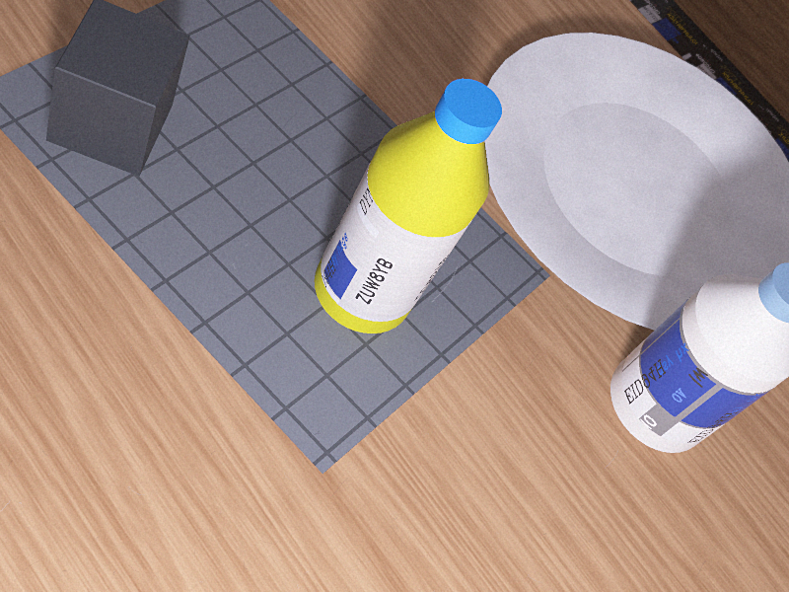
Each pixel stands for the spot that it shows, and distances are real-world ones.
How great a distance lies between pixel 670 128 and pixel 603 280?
175mm

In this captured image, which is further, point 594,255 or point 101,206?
point 594,255

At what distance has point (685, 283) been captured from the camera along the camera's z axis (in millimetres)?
766

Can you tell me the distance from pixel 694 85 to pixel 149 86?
439 millimetres

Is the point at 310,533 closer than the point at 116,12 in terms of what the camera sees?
Yes

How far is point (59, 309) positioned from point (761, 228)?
1.618 ft

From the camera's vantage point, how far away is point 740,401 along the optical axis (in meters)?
0.639

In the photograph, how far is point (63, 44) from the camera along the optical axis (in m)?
0.707

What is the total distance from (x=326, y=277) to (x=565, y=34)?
0.310 metres

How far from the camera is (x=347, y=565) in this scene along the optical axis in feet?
1.945

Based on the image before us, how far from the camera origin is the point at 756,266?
2.593 ft

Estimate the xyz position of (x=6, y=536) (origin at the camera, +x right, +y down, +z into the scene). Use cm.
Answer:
(-18.7, 11.6, 54.4)

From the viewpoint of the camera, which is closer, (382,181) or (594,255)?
(382,181)

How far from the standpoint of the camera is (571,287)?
71.5cm

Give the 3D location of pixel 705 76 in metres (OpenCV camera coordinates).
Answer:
(0.240, -0.169, 0.868)

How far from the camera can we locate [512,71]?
0.802m

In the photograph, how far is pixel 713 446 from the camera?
28.06 inches

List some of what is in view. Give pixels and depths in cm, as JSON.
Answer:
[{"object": "plate", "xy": [634, 173], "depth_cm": 80.9}, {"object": "bottle", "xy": [409, 210], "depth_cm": 57.0}]
